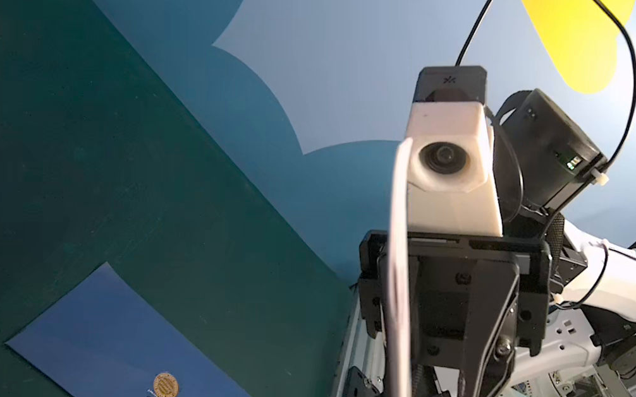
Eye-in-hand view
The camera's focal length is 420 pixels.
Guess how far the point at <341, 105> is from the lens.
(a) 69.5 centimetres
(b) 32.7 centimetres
a
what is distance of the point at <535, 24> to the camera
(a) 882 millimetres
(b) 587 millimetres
b
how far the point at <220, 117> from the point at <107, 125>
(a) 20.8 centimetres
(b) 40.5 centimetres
a
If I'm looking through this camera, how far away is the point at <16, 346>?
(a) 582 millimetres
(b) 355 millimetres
b
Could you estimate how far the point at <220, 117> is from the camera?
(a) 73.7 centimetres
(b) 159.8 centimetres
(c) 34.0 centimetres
a
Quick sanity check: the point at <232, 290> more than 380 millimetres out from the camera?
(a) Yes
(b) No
a
